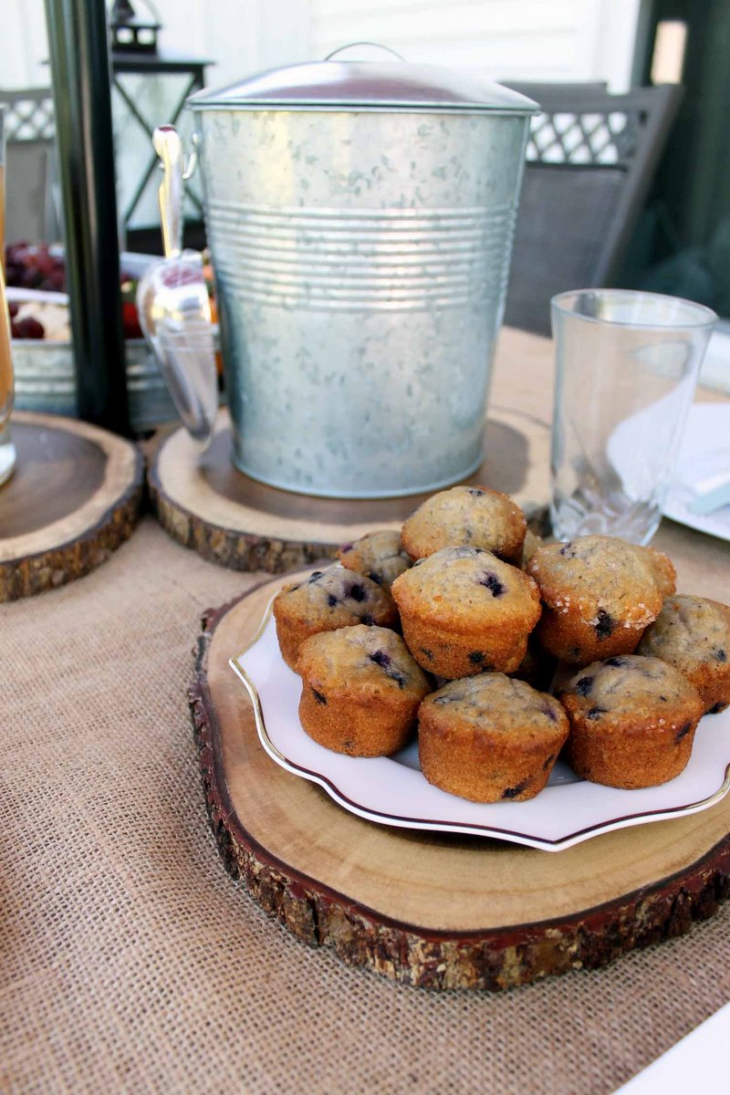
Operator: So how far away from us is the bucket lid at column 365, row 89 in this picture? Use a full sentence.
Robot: The bucket lid at column 365, row 89 has a depth from the camera of 64.2 cm.
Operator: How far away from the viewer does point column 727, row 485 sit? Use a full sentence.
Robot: In camera coordinates, point column 727, row 485 has a depth of 71.5 cm.
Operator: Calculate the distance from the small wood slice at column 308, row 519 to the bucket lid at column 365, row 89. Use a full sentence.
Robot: Going straight from the small wood slice at column 308, row 519 to the bucket lid at column 365, row 89 covers 23.2 cm.
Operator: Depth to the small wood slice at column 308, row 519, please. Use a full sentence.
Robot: The camera depth at the small wood slice at column 308, row 519 is 73.3 cm.
